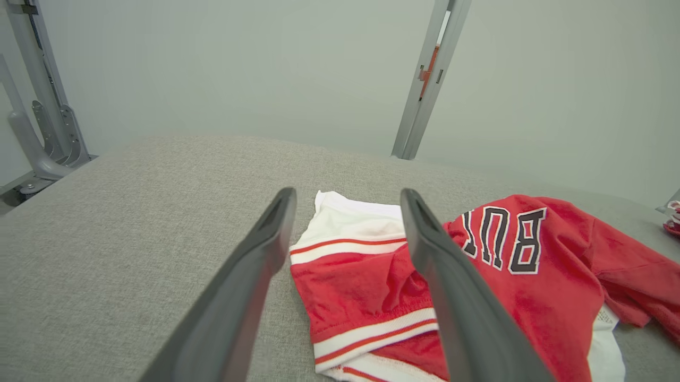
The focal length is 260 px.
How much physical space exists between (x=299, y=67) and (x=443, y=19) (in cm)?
36.5

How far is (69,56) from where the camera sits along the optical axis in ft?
2.158

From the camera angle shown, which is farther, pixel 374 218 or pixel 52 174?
pixel 52 174

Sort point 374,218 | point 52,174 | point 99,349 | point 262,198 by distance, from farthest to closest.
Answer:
point 52,174 > point 262,198 > point 374,218 > point 99,349

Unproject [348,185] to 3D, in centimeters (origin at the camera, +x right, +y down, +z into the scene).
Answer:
(1.2, 0.7, 34.4)

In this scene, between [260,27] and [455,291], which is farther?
[260,27]

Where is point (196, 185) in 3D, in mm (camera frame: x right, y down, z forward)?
(-168, 6, 301)

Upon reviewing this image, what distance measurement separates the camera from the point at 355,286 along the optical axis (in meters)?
0.187

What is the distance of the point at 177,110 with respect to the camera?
2.402 ft

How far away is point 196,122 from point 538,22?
927 millimetres

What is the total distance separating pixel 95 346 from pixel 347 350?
0.164 metres

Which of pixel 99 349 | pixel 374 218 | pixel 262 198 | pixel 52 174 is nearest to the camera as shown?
pixel 99 349

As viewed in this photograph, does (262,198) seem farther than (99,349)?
Yes

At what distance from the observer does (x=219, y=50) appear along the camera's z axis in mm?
649

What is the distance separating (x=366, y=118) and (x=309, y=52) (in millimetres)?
226

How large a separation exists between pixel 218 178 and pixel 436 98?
0.600m

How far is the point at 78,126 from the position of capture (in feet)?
2.503

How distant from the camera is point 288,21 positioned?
61.3cm

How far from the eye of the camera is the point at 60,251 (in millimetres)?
206

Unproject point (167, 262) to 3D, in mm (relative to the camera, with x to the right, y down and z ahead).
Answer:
(-143, 69, 211)

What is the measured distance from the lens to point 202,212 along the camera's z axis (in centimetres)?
26.4

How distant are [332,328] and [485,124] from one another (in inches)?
29.20

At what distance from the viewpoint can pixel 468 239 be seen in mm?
218
